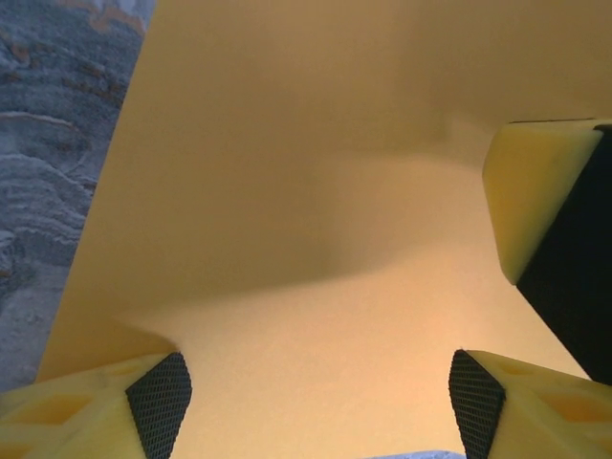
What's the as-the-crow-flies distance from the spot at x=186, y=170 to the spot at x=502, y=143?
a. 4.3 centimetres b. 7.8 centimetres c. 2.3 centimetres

b. 7.8 centimetres

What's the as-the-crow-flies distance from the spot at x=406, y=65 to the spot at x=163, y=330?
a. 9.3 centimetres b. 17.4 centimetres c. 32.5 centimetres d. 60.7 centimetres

a. 9.3 centimetres

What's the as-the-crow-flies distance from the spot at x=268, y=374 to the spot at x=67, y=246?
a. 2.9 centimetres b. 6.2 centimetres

b. 6.2 centimetres

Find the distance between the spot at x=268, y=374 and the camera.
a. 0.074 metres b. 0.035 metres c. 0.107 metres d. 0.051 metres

c. 0.107 metres

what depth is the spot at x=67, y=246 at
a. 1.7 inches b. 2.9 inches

b. 2.9 inches

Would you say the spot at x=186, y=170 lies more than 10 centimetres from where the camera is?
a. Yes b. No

b. No

